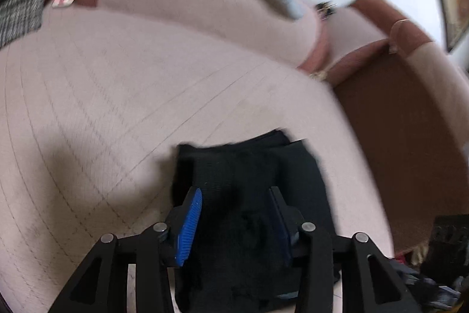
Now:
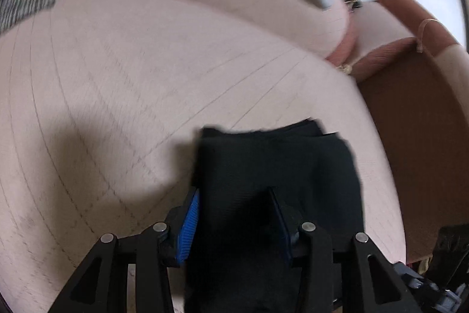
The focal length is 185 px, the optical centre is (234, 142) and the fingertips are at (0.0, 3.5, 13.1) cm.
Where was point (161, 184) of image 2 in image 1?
[145, 195]
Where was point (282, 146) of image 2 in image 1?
[250, 157]
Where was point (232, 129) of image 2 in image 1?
[204, 144]
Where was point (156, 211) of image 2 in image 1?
[143, 217]
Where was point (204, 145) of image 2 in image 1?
[184, 159]
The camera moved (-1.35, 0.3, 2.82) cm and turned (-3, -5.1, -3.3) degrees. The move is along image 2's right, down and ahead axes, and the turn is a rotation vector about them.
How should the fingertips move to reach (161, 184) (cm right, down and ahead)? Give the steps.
Match in image 1: (145, 195)
Lens distortion: too large to triangulate
Depth by eye: about 14.2 cm
Right of the camera: about -6.1 cm
Down from the camera: about 3.5 cm
Offset = (right, down, depth) - fingertips = (-6.1, 3.5, 14.2) - (0.0, 3.5, 13.1) = (-6.1, 0.0, 1.1) cm
Would closing now pinch that exact spot? no
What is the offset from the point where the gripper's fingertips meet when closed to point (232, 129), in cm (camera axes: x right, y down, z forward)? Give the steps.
Match in image 1: (204, 144)
Lens distortion: small
With the camera's turn undone = (204, 144) rotated by (3, 5.1, 3.3) degrees = (221, 133)
Disparity in x = 221 - 232 = -11 px
Pixels from centre = 221 - 234 = -13 px
Depth = (focal length * move right - pixels from centre * move ahead) / disparity = (185 * (-1.35) - (-13) * 2.82) / (-11) = (-249.75 - (-36.66)) / (-11) = -213.09 / (-11) = 19.4 cm
Right of the camera = (x - centre x) * depth / focal length = (232 - 234) * 19.4 / 185 = -0.2 cm
Down from the camera = (y - centre y) * depth / focal length = (129 - 142) * 19.4 / 185 = -1.4 cm
Offset = (right, down, depth) - fingertips = (-0.2, -1.4, 19.4) - (0.0, 3.5, 13.1) = (-0.2, -4.9, 6.3) cm
Would closing now pinch that exact spot? no
